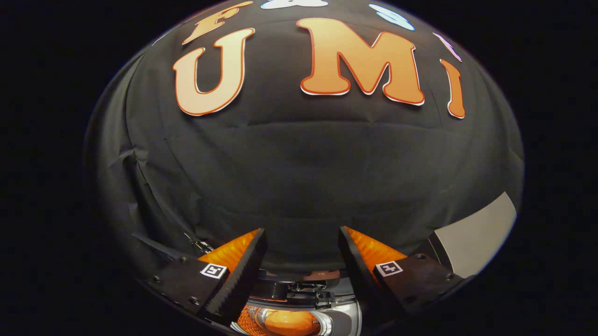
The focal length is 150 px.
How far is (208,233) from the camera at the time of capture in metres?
0.614

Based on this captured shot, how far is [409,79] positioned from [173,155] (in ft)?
2.817

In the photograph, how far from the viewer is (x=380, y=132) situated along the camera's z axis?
368 millimetres

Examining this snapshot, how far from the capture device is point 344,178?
434mm

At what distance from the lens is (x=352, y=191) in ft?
1.488

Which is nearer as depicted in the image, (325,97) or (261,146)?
(325,97)

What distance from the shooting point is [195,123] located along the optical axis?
37.1 cm

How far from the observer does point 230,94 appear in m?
0.329

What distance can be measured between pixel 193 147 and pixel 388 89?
0.628m

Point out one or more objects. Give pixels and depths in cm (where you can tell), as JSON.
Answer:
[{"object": "black booth wall", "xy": [299, 163], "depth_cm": 42.0}, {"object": "flat panel", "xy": [476, 233]}]

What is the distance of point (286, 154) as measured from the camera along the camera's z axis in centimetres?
40.9

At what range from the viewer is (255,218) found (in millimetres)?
530

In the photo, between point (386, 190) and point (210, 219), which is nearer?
point (386, 190)

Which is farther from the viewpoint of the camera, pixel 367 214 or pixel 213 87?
pixel 367 214

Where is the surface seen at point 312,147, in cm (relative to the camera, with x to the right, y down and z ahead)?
(2.6, -8.1, 39.6)

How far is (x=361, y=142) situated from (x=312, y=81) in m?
0.222

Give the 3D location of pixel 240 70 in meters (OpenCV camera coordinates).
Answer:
(-0.169, -0.320, 0.294)

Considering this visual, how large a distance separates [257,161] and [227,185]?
158 millimetres
